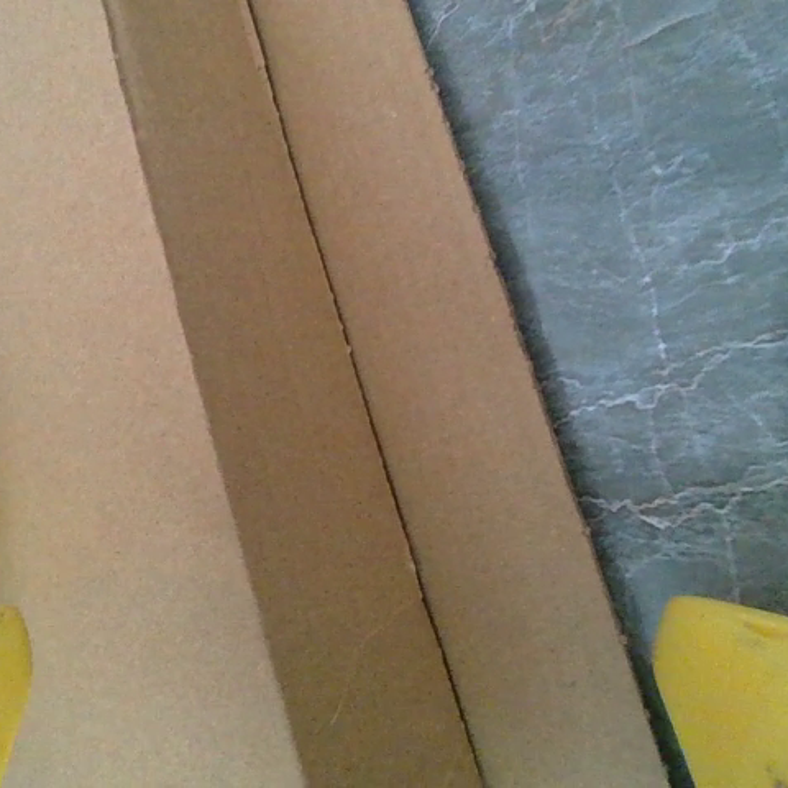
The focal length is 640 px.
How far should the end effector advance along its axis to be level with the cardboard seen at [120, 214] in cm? about 5 cm
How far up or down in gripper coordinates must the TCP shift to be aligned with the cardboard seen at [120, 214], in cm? 5 cm up
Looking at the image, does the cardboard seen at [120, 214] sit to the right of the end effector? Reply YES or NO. NO
